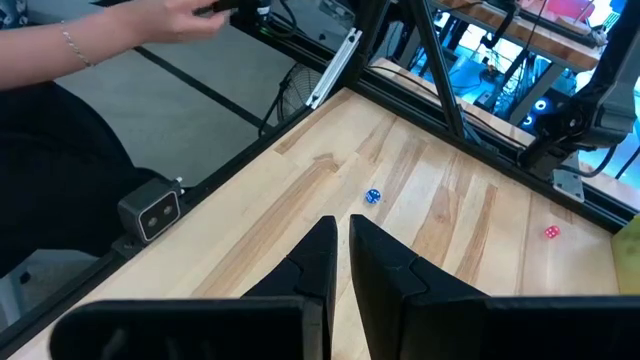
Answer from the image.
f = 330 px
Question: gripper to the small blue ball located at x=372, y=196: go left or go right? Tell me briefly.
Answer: Pretty sure it's right.

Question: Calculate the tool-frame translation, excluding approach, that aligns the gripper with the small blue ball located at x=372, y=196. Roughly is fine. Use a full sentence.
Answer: It's 6 centimetres right and 12 centimetres down in the gripper's frame.

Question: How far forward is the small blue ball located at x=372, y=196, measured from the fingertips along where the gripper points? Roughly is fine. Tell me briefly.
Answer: Around 30 centimetres forward.

